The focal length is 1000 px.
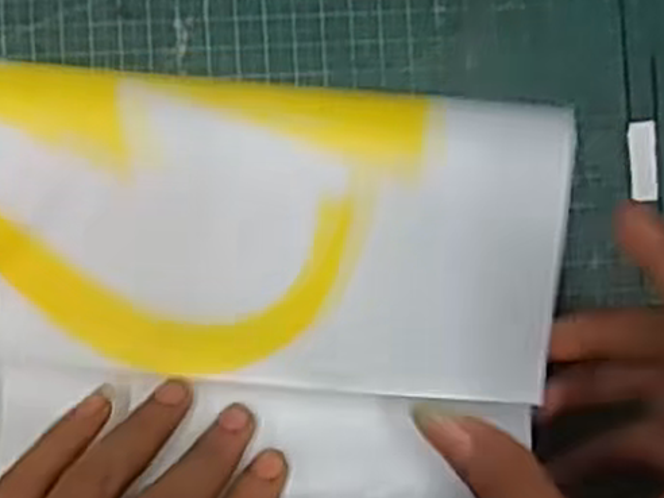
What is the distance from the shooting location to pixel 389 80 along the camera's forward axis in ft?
1.16

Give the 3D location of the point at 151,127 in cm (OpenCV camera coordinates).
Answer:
(-5.2, -3.5, 28.5)

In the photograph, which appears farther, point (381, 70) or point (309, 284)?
point (381, 70)

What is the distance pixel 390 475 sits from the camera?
1.046ft

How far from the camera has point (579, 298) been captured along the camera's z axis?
35.1 centimetres

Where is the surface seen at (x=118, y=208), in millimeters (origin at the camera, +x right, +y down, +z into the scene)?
(-64, -12, 293)

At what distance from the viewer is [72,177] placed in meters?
0.29

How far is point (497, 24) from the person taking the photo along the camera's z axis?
0.36 m

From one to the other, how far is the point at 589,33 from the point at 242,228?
0.504 ft

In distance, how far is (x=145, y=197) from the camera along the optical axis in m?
0.29

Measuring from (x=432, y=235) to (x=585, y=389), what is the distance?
0.09 meters

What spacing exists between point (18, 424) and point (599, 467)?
193 mm

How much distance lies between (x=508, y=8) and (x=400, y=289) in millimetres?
126

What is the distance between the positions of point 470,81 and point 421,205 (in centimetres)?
9.3

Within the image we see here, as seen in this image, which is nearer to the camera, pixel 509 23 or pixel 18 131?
pixel 18 131

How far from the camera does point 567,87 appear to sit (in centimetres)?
36.1

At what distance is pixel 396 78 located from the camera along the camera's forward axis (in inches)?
13.93

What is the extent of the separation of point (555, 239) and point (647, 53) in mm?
123

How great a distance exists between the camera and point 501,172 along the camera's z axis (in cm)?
27.5

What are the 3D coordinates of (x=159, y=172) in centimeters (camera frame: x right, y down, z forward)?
(-5.0, -2.2, 28.8)
